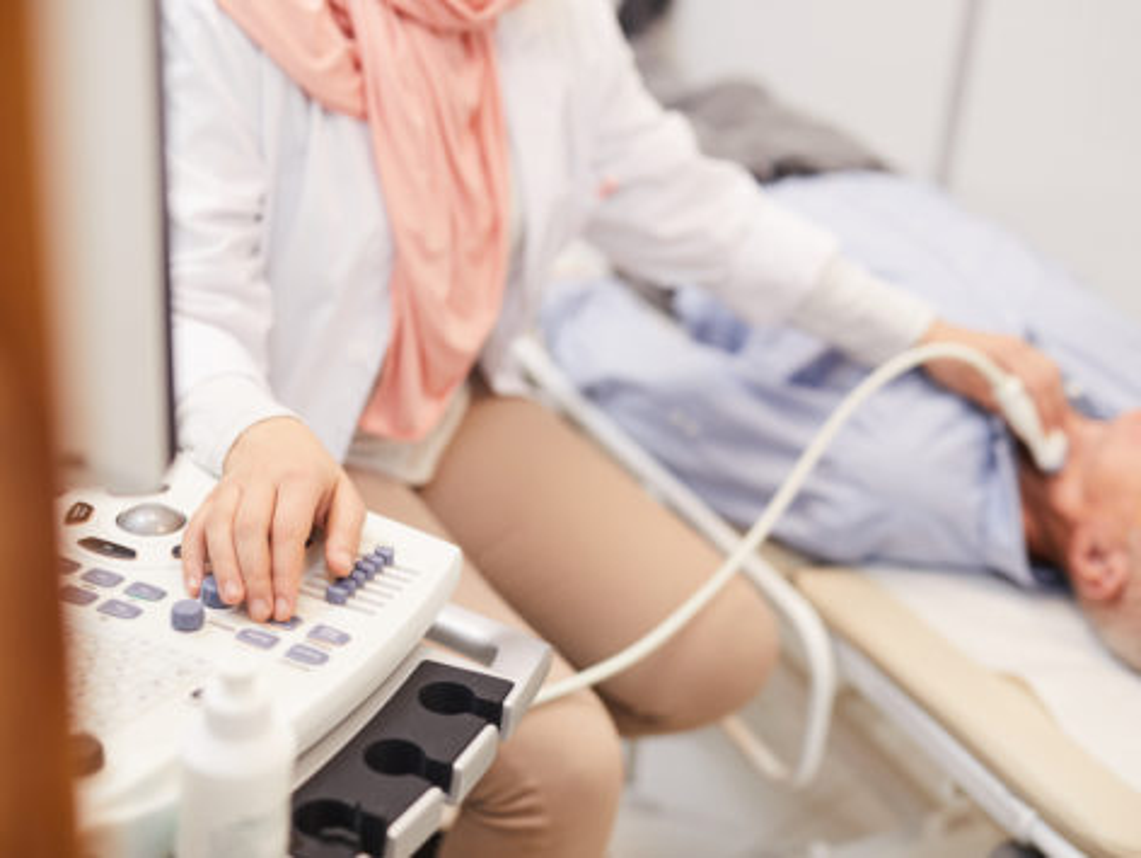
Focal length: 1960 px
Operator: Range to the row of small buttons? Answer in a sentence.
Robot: I'd estimate 130cm.
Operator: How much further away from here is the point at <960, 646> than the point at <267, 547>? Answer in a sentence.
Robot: That's about 65cm.
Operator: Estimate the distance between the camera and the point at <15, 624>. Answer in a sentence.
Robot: The depth is 90cm.
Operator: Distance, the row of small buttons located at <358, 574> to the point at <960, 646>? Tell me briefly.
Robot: Best guess: 84cm.
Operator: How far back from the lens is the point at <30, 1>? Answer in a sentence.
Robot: The camera is 84cm from the point at <30, 1>.
